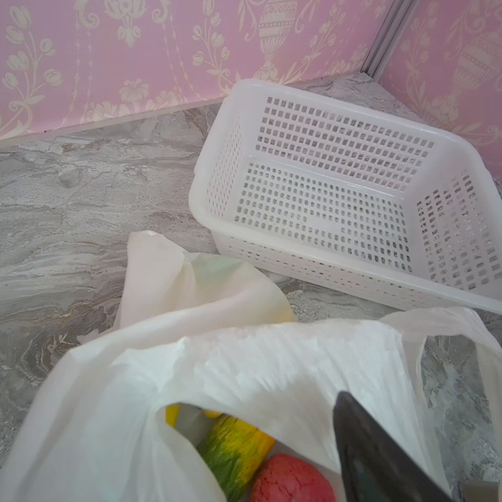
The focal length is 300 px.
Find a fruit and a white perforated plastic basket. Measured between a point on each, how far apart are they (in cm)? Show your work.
Fruit: at (290, 482), depth ≈ 22.0 cm
White perforated plastic basket: at (354, 200), depth ≈ 47.3 cm
Difference in the image plane ≈ 27.6 cm
Depth difference = 47.3 - 22.0 = 25.3 cm
Distance = √(difference in the image plane² + depth difference²) = √(27.6² + 25.3²) = 37.4 cm
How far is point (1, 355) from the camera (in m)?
0.288
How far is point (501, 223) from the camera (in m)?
0.334
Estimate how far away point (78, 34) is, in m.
0.409
